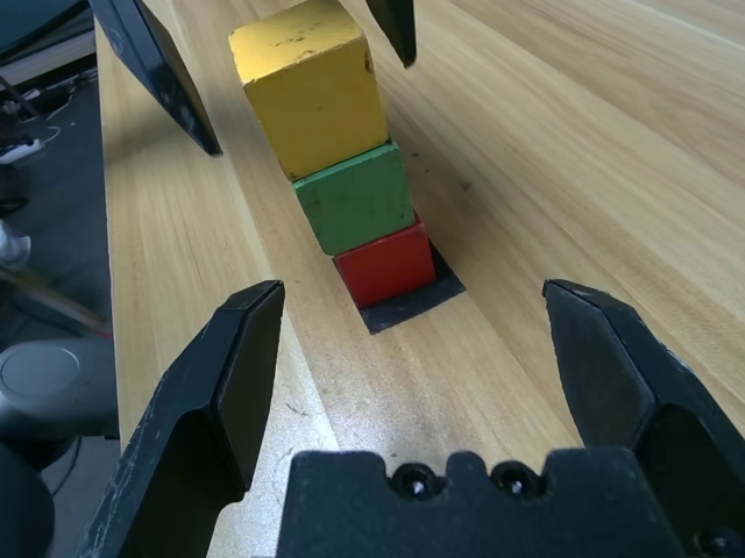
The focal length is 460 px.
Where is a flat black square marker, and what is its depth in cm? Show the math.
Position in the image: (417, 305)
Edges: (368, 330), (451, 268)
Apparent span = √((451 - 368)² + (330 - 268)²) = 104 px
Real span ≈ 5.0 cm
Depth = focal length × real span / apparent span = 460 × 5.0 / 104 = 22.1 cm
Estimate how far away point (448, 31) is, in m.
0.36
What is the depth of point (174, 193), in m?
0.31
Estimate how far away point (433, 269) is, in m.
0.21
